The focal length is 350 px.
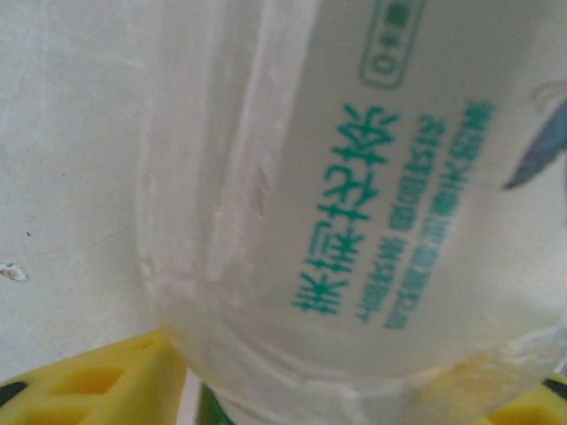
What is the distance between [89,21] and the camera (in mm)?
72

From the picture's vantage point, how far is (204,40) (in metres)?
0.074

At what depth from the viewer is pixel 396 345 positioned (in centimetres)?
7.8

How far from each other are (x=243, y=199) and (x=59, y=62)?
0.050 meters

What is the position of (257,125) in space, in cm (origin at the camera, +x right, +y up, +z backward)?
(-0.4, 1.8, -7.3)

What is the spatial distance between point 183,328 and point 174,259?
0.017 metres

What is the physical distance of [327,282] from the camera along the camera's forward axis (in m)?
0.075

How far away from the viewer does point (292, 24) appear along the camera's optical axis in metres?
0.065

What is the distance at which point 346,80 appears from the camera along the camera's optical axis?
0.066 m

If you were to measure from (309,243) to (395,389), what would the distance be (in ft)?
0.125

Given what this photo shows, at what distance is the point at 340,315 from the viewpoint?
0.255ft

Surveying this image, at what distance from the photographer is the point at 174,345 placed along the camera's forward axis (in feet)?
0.270

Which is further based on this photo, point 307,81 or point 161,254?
point 161,254

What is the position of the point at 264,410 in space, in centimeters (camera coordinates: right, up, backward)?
(-0.3, -4.5, -7.8)

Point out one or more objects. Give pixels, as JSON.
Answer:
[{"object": "clear plastic bottle", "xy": [354, 195]}]

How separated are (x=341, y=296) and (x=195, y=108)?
5.3 centimetres
